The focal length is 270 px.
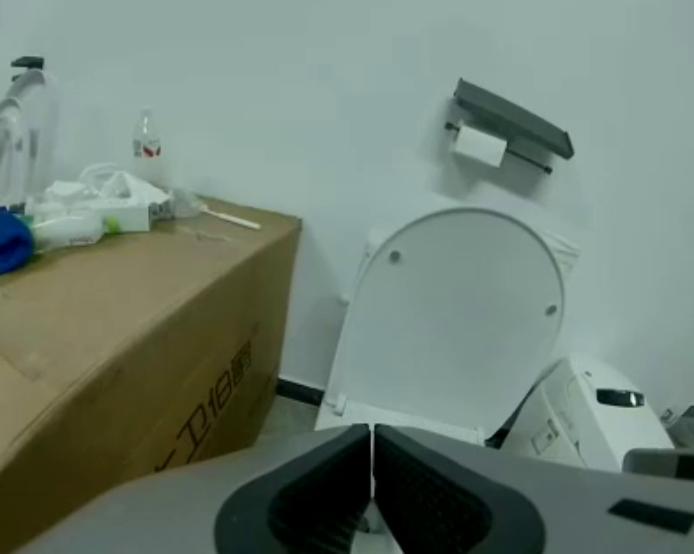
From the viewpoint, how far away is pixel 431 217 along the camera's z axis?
14.35 inches

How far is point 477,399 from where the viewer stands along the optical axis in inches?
16.91

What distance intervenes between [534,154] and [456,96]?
256mm

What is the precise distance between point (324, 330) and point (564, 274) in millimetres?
648

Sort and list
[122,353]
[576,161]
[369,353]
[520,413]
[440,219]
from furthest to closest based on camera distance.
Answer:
[520,413]
[576,161]
[369,353]
[440,219]
[122,353]

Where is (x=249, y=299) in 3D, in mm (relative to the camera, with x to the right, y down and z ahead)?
(-180, 40, 480)

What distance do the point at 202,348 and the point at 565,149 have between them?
78.5 centimetres

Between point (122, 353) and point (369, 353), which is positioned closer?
point (122, 353)

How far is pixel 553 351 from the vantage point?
2.367 feet

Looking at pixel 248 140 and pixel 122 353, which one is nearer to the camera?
pixel 122 353

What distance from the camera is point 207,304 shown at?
12.99 inches

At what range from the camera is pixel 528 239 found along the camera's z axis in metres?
0.347

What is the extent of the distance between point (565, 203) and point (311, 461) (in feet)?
2.625

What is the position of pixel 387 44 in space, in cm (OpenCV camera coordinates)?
(8.2, -52.9, 49.5)

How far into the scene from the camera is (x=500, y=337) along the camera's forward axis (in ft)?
1.281

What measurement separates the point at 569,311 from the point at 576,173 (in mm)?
415

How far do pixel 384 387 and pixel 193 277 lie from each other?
1.165 ft

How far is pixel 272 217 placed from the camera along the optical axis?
0.646 m

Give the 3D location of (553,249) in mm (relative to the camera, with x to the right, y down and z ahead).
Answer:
(339, -49, 368)

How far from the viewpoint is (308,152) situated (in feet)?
2.036

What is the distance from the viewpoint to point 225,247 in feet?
1.459

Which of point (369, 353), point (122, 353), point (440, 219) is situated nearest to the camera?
point (122, 353)

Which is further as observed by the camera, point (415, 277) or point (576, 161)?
point (576, 161)
